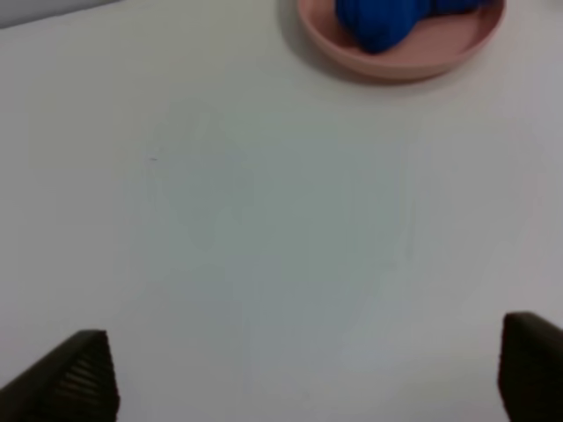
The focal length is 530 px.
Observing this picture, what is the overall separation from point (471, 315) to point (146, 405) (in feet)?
0.705

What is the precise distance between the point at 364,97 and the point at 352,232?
13.0 cm

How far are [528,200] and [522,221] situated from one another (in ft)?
0.063

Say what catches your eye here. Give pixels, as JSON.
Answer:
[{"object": "plate", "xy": [397, 61]}]

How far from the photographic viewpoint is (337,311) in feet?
1.177

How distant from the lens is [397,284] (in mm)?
367

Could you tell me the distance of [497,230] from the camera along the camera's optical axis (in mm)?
385

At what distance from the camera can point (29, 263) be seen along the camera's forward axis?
1.267 ft

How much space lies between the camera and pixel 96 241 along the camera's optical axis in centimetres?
39.3

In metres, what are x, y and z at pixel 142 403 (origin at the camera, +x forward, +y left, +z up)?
(0.332, 0.085, -0.120)

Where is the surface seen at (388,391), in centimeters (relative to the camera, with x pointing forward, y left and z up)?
(33.1, -6.6, -11.3)

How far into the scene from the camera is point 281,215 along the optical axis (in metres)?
0.397

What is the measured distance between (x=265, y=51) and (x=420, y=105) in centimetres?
14.7

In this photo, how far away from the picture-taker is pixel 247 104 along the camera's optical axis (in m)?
0.454

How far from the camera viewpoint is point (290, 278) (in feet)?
1.220
